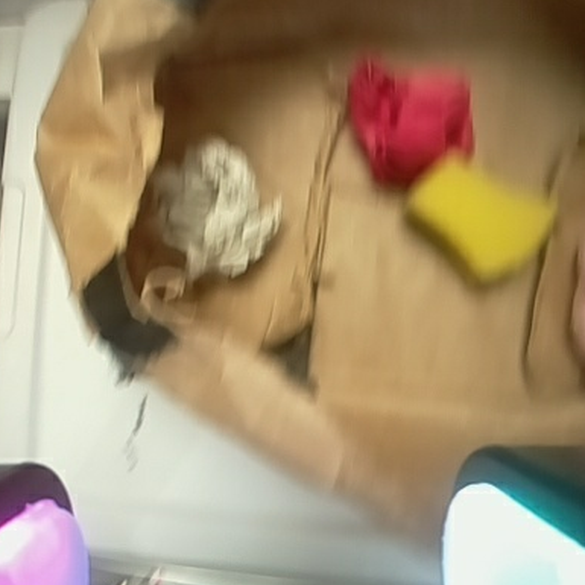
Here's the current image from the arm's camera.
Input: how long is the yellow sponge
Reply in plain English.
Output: The true length of the yellow sponge, not its pixel size, is 59 millimetres.
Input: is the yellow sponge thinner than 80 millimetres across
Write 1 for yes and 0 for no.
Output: 1
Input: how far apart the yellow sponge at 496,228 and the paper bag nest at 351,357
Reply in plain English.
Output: The straight-line distance between the yellow sponge at 496,228 and the paper bag nest at 351,357 is 85 millimetres.
